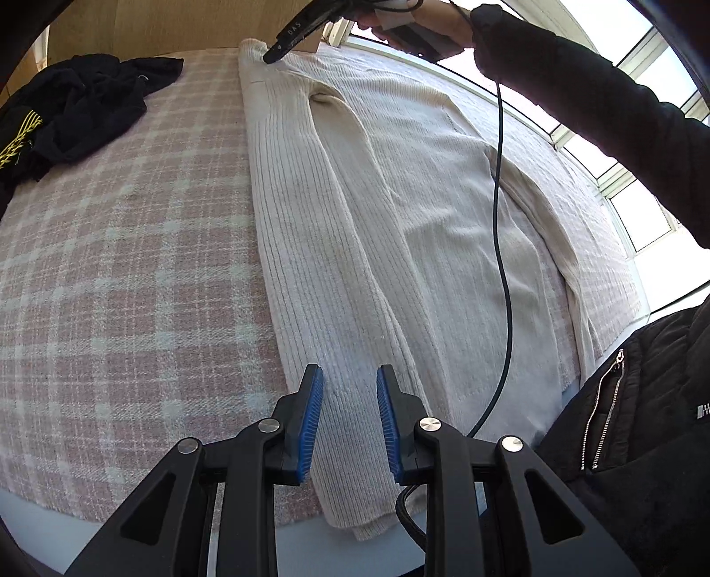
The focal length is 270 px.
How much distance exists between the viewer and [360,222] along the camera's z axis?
19.2cm

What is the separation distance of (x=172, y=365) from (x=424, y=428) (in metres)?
0.133

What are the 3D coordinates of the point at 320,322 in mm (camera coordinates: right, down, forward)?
(-17, 12, 153)

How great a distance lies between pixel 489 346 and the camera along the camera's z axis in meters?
0.204

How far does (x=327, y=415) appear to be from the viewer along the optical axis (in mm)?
138

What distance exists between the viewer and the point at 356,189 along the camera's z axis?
202 millimetres

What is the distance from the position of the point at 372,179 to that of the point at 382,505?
9.33 inches

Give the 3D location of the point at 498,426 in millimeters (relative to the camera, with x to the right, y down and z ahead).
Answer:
(121, 103, 182)

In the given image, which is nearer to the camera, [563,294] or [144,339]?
[144,339]

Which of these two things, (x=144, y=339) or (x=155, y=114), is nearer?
(x=144, y=339)

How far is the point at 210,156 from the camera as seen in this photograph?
181mm

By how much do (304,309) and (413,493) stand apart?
13.4 centimetres

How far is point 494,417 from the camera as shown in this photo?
18.4cm

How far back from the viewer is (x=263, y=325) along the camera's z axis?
15.7 centimetres

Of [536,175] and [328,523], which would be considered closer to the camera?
[328,523]

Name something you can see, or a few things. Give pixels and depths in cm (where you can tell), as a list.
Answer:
- pink plaid blanket (124, 266): 13.1 cm
- black cable (495, 222)
- cream ribbed sweater (426, 213): 22.7 cm

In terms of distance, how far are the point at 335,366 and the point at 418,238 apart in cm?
12.6

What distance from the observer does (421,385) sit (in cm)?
15.9
